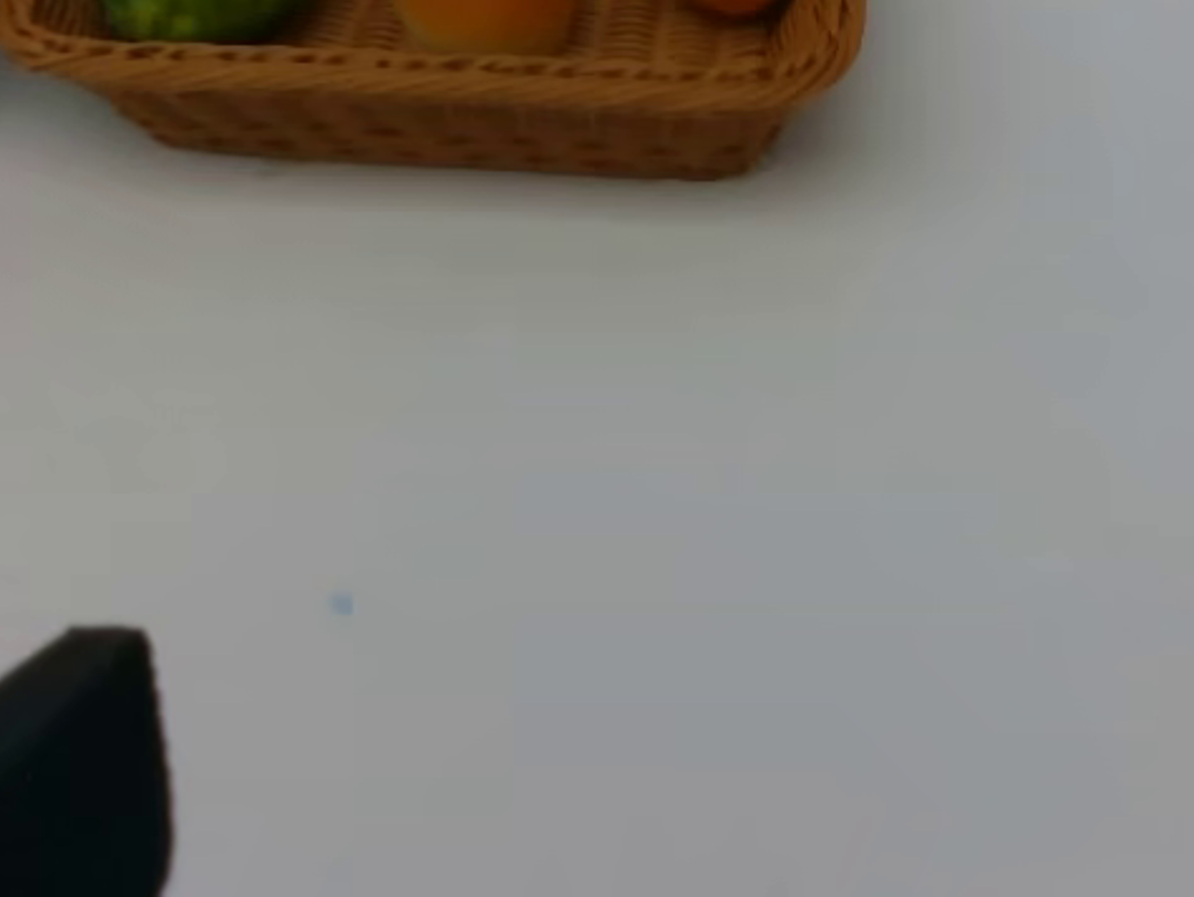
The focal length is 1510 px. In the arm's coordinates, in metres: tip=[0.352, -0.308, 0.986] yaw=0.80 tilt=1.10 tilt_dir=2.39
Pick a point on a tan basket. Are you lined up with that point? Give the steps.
Tan basket: at (661, 89)
Where the gripper would land if it went straight down: below the image
Gap right in the image ≈ -0.017 m
Gap up in the image ≈ 0.320 m
Image right, in the arm's axes = (cos(yaw), sin(yaw)) = (cos(0.80), sin(0.80)) = (0.697, 0.717)
Image up, in the arm's axes = (-sin(yaw), cos(yaw)) = (-0.717, 0.697)
Move = gap right × image right + gap up × image up = -0.017 × (0.697, 0.717) + 0.320 × (-0.717, 0.697) = (-0.241, 0.211) m
Target = tip + move = (0.352, -0.308) + (-0.241, 0.211) = (0.111, -0.097) m
Distance to move = √((-0.241)² + 0.211²) = 0.320 m
Lined up (within 0.02 m)? 0.320 ≥ 0.02, so no
